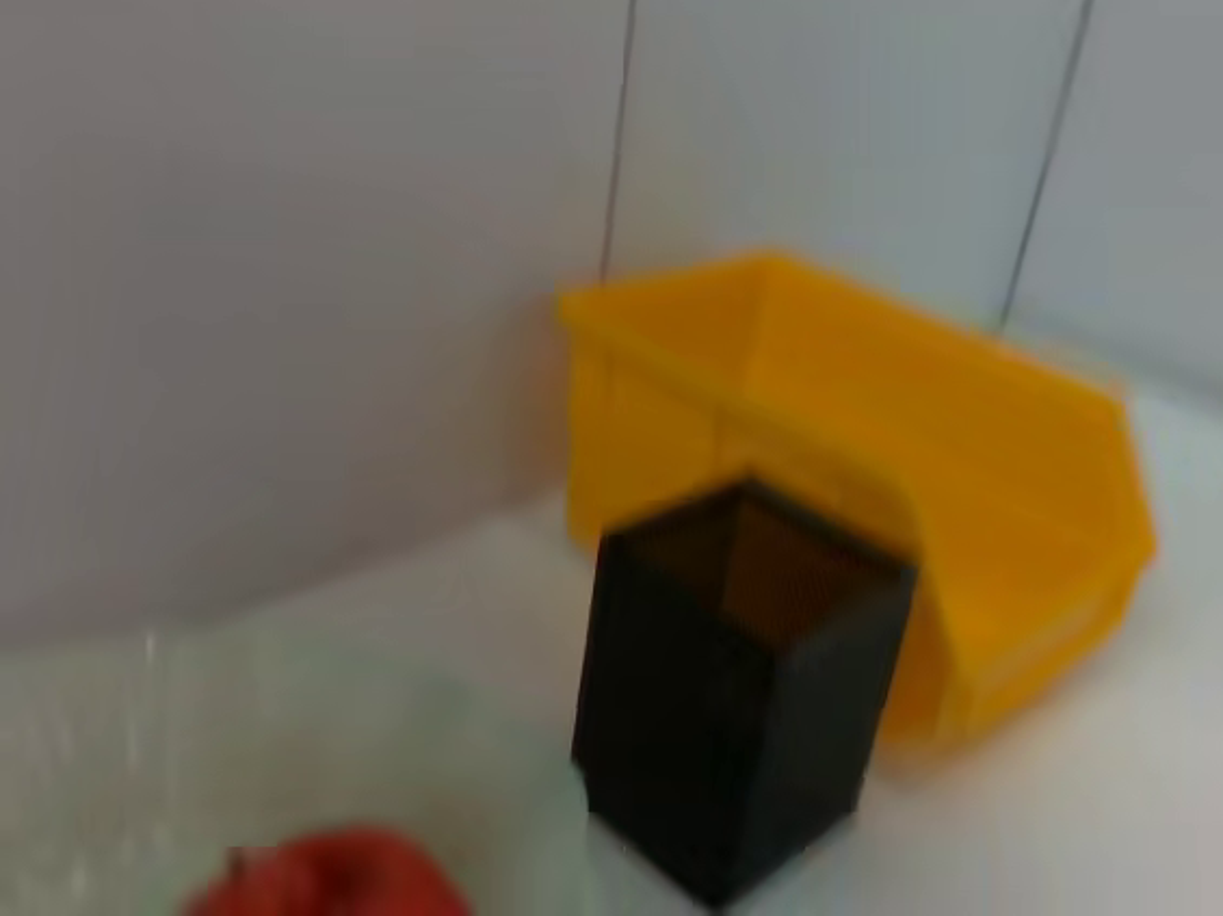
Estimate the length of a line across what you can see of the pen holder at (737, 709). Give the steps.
Real span ≈ 9.6 cm
Opposite edges: (585, 654), (875, 734)
Span in pixels = √((875 − 585)² + (734 − 654)²) = 301 px
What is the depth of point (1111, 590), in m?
0.516
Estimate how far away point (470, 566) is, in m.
0.570
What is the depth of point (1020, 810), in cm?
47.7
